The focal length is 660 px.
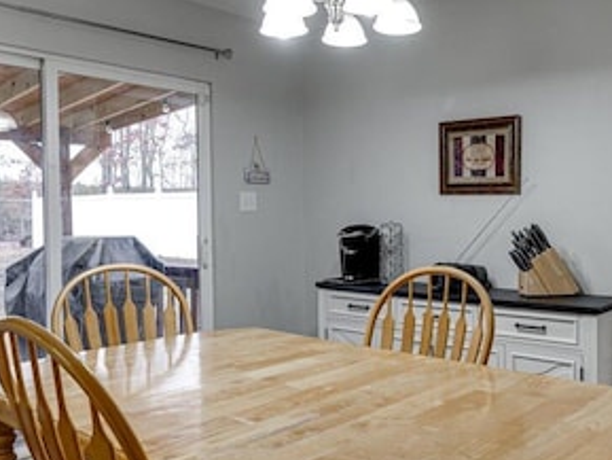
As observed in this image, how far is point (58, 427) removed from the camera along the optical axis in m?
1.25

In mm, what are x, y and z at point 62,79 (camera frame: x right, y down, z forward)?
(-1161, -738, 3394)

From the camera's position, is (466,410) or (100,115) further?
(100,115)

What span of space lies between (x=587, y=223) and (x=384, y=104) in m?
1.45

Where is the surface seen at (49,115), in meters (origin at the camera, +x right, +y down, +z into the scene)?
(-1.19, -0.55, 3.33)

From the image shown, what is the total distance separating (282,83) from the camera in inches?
168

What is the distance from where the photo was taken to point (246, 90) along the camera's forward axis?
4063 millimetres

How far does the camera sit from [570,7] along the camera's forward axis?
2.95 metres

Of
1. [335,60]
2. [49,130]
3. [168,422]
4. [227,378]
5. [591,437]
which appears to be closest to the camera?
[591,437]

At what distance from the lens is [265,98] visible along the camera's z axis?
416 centimetres

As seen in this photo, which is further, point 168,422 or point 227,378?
point 227,378

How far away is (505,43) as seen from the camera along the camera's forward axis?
3.24 metres

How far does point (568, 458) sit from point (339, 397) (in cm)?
58

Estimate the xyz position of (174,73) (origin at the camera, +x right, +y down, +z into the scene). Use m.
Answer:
(-0.70, -0.87, 3.75)

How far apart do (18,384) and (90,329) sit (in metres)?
1.07

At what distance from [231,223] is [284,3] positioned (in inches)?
88.1

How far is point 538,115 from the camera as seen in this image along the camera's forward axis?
10.2 ft

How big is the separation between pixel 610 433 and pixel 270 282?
3.09 meters

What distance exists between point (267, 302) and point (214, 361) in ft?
7.25

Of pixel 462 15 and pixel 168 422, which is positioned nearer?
pixel 168 422

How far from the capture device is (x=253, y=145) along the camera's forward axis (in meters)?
4.10

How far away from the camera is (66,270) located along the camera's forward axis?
11.3ft

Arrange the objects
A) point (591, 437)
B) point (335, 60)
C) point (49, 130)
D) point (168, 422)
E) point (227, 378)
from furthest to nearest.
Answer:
point (335, 60), point (49, 130), point (227, 378), point (168, 422), point (591, 437)
